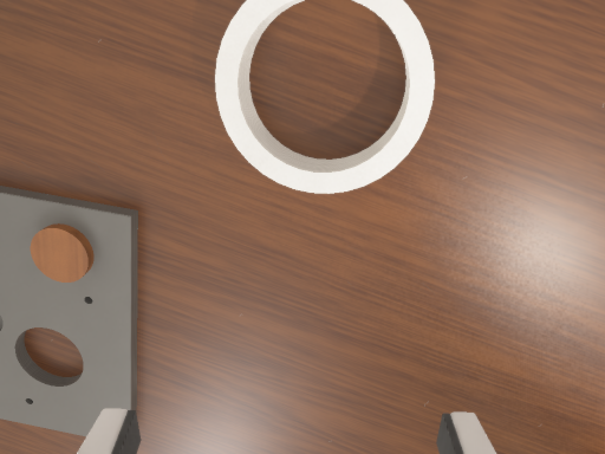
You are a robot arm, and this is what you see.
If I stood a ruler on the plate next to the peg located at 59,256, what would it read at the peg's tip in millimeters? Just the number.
6
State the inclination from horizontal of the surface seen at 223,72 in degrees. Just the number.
0
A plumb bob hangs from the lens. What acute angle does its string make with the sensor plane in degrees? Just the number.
66
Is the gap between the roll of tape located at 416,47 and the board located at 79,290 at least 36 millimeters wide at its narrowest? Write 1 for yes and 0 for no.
1
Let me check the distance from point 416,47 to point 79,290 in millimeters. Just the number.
229
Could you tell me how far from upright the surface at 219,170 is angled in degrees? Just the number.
90
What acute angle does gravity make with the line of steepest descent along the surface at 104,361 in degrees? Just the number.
90
